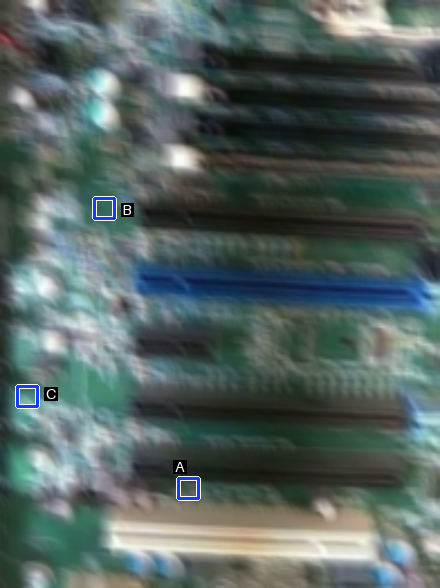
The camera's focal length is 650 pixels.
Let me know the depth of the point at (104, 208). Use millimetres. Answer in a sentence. The point at (104, 208) sits about 207 mm away.
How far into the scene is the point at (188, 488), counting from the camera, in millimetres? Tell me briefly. Around 225 mm.
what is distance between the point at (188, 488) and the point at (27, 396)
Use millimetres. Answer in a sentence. They're about 62 mm apart.
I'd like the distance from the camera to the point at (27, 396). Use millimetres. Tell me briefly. 221 mm or so.
